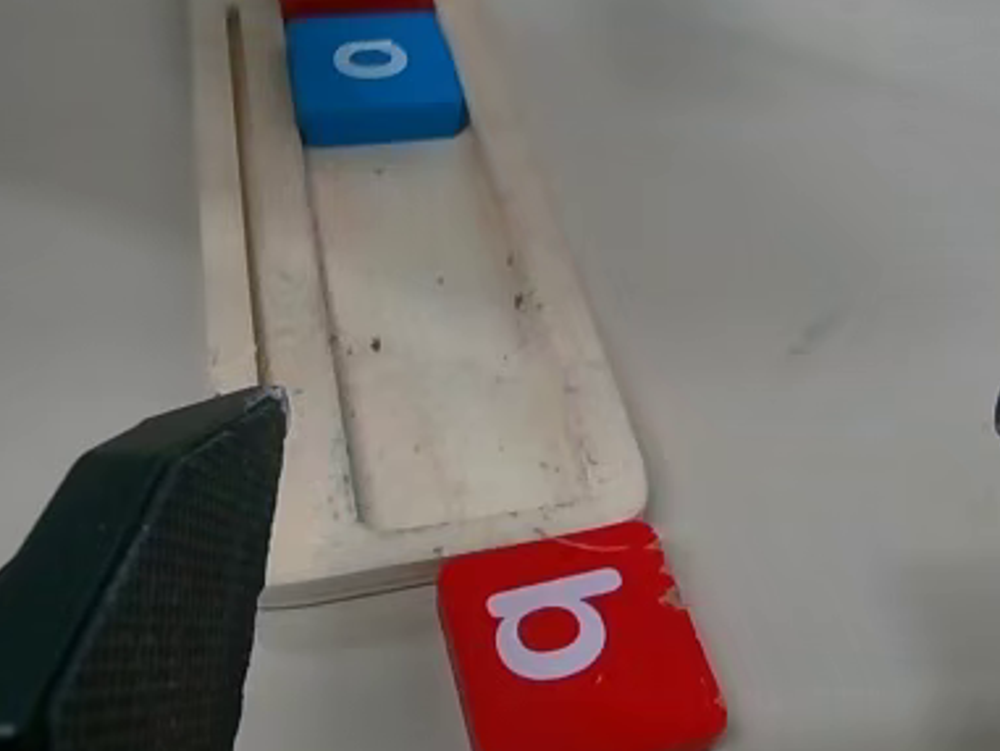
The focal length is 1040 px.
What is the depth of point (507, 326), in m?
0.170
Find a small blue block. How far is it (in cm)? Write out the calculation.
Position in the image: (376, 77)
Opposite edges: (292, 83), (455, 74)
Size in the image = √((455 - 292)² + (83 - 74)²) = 163 px
Real size ≈ 3.0 cm
Distance = focal length × real size / size in the image = 1040 × 3.0 / 163 = 19.1 cm
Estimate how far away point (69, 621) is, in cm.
6.1
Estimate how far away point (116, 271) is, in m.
0.172
